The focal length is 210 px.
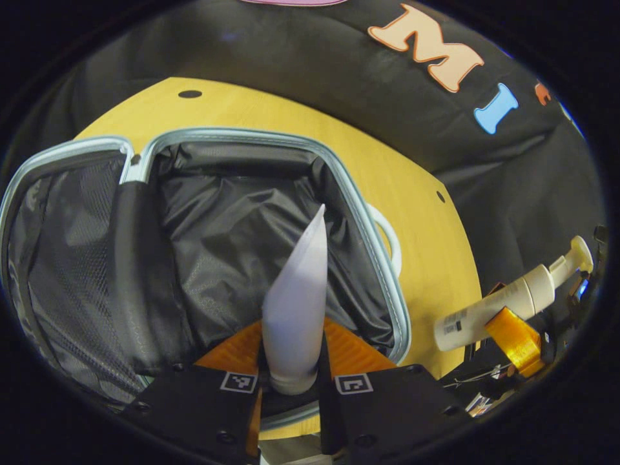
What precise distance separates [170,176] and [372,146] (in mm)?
511

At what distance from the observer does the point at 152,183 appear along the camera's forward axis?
137 millimetres

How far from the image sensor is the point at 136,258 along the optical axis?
0.327 ft

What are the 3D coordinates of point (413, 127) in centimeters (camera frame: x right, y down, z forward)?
(31.0, -35.3, 48.3)

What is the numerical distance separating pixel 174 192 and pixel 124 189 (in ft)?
0.238

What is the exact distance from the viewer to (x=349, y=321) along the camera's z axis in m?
0.201

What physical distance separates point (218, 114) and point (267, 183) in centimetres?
21.9

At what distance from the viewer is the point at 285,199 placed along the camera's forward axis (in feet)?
0.812

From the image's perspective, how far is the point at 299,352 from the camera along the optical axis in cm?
7.6

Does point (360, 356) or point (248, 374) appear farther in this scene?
point (360, 356)

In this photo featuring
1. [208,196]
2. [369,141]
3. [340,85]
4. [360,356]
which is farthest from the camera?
[369,141]

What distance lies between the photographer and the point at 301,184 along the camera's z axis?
26.8cm

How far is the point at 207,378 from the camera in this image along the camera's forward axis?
0.176 ft

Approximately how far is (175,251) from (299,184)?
0.179 m

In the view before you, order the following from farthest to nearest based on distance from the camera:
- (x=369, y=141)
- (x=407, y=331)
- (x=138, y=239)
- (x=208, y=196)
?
(x=369, y=141)
(x=208, y=196)
(x=407, y=331)
(x=138, y=239)

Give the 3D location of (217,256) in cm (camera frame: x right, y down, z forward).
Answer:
(-8.8, 2.5, 18.1)

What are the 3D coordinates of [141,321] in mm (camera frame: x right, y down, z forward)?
(-102, 62, 82)

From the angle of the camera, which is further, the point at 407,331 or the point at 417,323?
the point at 417,323

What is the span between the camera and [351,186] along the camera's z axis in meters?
0.232

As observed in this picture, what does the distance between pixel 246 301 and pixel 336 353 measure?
0.371 ft

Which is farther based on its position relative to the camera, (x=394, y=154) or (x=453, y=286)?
(x=394, y=154)

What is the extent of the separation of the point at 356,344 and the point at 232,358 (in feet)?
0.217

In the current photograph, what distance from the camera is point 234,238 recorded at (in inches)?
7.77
